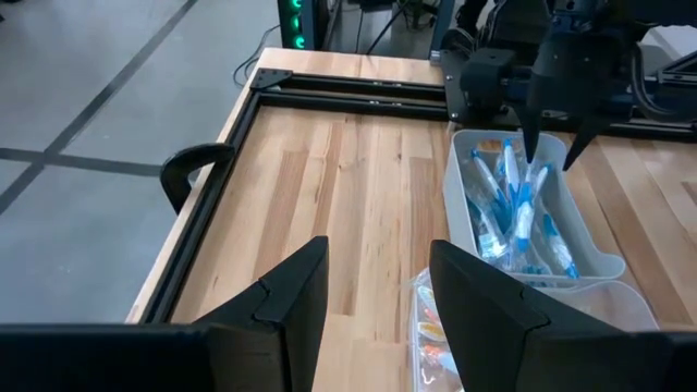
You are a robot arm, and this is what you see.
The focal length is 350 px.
Question: camera to point (150,38) distance pls
No need to be exact.
Answer: Around 2467 mm.

Question: Does the camera see point (292,218) at a greater distance than point (439,143)? (Y/N)
Answer: N.

Question: Compute the depth of point (193,150) in camera coordinates. No need to be exact.
Answer: Around 443 mm.

Question: I need to know: is point (511,372) nearer the camera than point (212,233) is? (Y/N)
Answer: Y.

Question: So how far away from us is point (638,235) in this picture? No need to be exact.
Answer: Around 439 mm.

